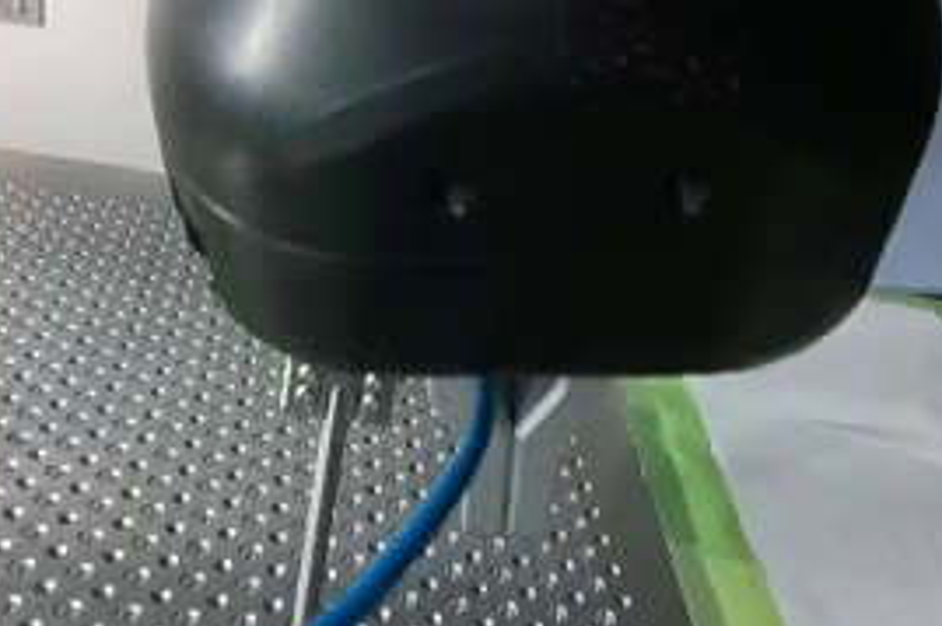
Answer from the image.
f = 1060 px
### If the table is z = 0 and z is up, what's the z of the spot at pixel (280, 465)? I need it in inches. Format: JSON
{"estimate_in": 0.0}

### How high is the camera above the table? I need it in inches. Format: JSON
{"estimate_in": 10.5}

